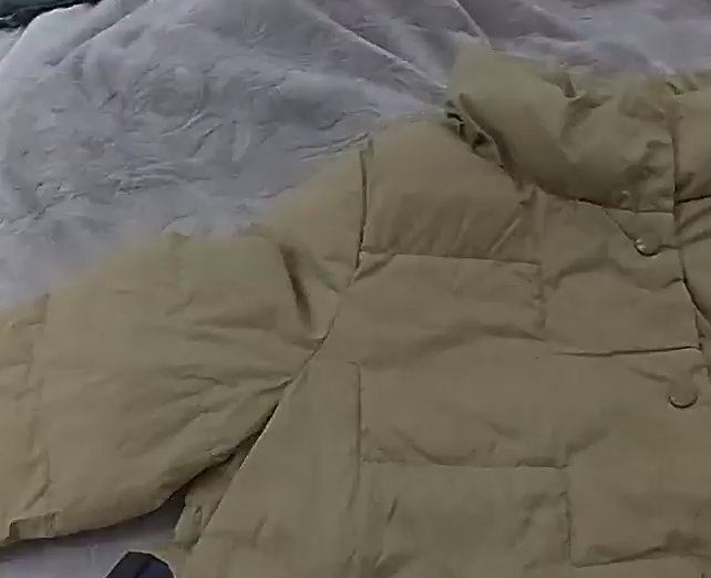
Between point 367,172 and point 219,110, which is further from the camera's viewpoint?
point 219,110

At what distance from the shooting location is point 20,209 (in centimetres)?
47.5

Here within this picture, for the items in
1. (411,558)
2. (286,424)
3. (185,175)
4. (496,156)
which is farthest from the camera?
(185,175)

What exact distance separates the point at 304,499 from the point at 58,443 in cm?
15.2

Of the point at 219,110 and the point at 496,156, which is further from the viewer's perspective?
the point at 219,110

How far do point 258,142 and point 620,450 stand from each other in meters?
0.32

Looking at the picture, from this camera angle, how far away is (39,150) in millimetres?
490

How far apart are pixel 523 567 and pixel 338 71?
0.35 meters

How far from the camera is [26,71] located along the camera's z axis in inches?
20.55

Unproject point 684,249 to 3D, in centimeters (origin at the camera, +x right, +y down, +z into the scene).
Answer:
(17.8, -2.4, 34.3)

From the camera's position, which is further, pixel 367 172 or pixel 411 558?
pixel 367 172

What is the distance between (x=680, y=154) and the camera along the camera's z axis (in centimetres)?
35.6

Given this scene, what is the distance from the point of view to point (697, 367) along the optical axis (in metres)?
0.31

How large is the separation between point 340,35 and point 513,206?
0.21m

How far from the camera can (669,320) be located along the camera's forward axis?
32.5 cm

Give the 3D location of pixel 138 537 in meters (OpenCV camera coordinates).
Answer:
(-0.119, 0.128, 0.338)

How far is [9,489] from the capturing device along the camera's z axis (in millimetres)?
352

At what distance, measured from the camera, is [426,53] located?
18.49 inches

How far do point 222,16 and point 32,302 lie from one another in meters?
0.26

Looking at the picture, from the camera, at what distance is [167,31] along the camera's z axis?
0.52 m

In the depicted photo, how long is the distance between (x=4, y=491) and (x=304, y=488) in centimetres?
18.9

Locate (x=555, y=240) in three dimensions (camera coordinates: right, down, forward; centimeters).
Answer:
(10.8, -2.7, 36.2)

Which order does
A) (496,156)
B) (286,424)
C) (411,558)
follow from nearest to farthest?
(411,558)
(286,424)
(496,156)
